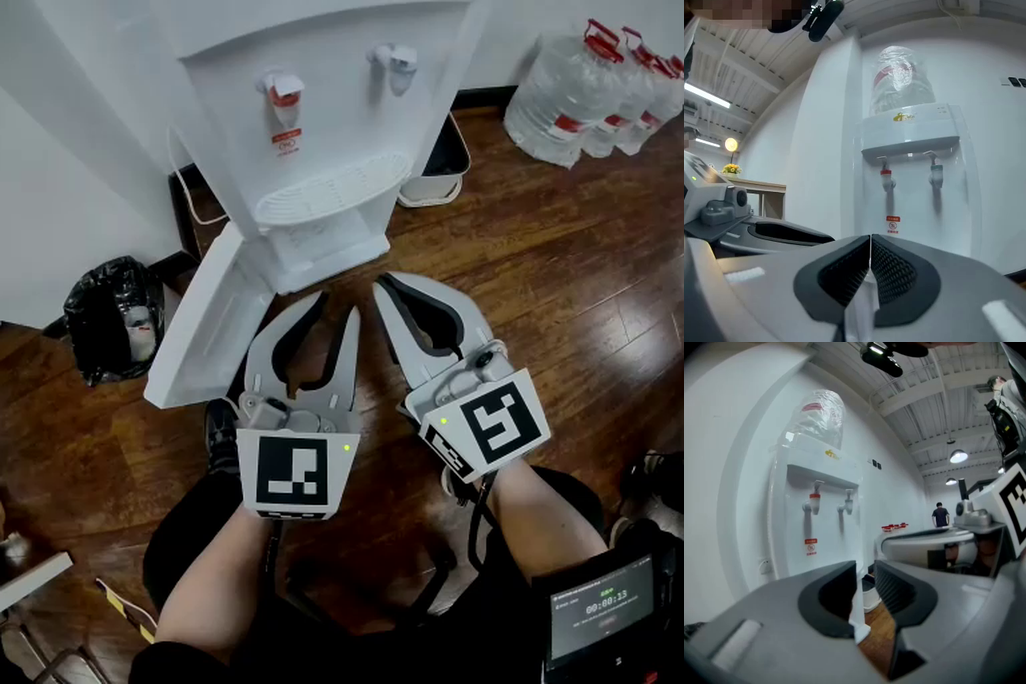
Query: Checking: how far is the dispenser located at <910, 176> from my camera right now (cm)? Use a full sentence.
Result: The camera is separated from the dispenser located at <910, 176> by 26.6 centimetres.
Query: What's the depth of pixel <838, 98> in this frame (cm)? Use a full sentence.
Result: From the viewpoint of this photo, pixel <838, 98> is 77.8 centimetres away.
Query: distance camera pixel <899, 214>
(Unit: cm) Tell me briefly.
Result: Measured from the camera, pixel <899, 214> is 25.7 centimetres away.
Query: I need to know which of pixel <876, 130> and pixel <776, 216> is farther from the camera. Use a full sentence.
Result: As for pixel <876, 130> and pixel <776, 216>, the farther away is pixel <776, 216>.
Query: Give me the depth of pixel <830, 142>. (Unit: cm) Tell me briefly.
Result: Pixel <830, 142> has a depth from the camera of 69.5 centimetres.
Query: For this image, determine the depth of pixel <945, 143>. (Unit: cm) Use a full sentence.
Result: As far as I can tell, pixel <945, 143> is 22.3 centimetres from the camera.
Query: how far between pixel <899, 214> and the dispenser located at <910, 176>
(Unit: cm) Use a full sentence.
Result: distance from pixel <899, 214> to the dispenser located at <910, 176> is roughly 9.5 centimetres
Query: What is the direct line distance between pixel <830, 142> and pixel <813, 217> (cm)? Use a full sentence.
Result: The vector from pixel <830, 142> to pixel <813, 217> has a length of 43.6 centimetres.
